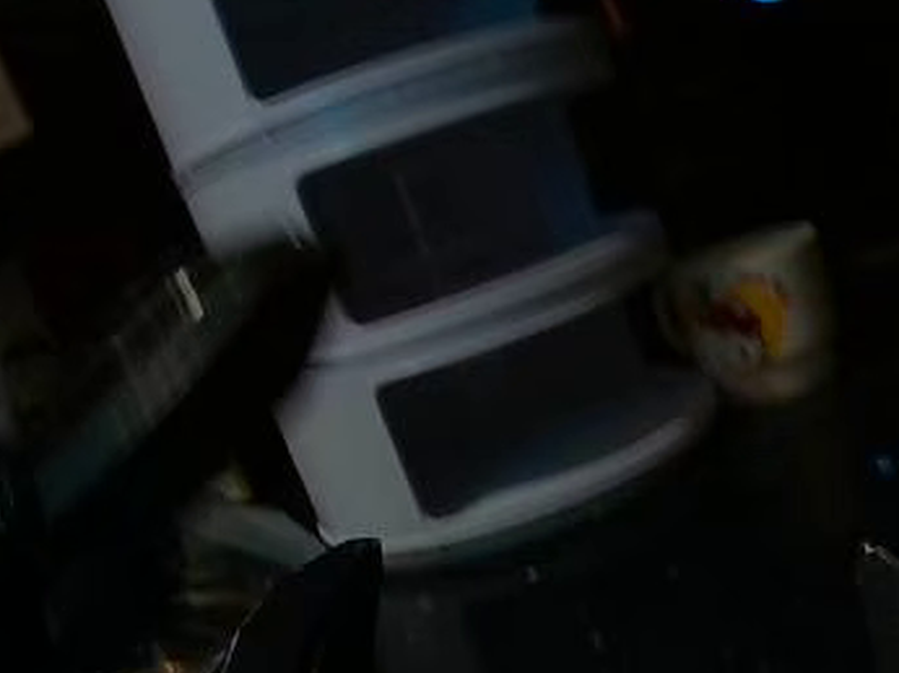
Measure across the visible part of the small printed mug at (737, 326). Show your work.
Real size ≈ 8.2 cm
Edge pixels: (679, 341), (830, 303)
Apparent size = √((830 − 679)² + (341 − 303)²) = 156 px
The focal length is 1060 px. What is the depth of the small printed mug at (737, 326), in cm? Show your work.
Distance from the camera = focal length × real size / apparent size = 1060 × 8.2 / 156 = 55.7 cm
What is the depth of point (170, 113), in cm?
49.4
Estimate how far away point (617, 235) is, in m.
0.520
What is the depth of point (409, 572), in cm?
51.3
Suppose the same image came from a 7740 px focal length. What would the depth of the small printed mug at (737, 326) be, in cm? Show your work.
Distance from the camera = focal length × real size / apparent size = 7740 × 8.2 / 156 = 406.8 cm
